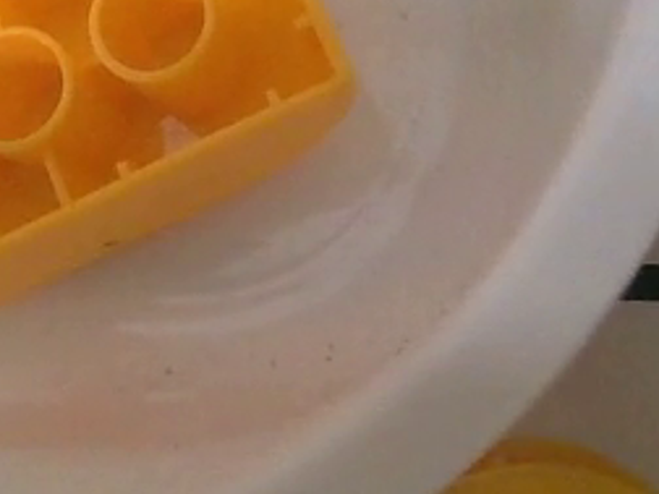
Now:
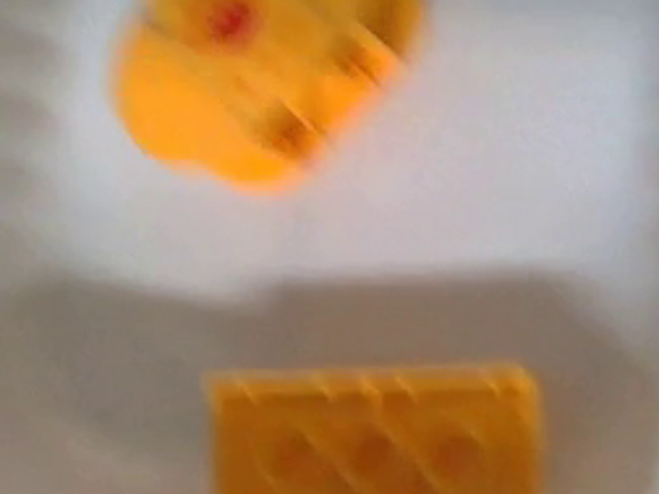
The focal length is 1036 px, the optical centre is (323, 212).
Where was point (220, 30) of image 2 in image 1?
out of view
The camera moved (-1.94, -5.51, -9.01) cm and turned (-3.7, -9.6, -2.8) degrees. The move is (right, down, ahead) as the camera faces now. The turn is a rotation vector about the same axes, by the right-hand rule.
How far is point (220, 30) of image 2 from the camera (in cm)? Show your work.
In image 1: out of view, so can't triangulate
Depth ≈ 20.0 cm
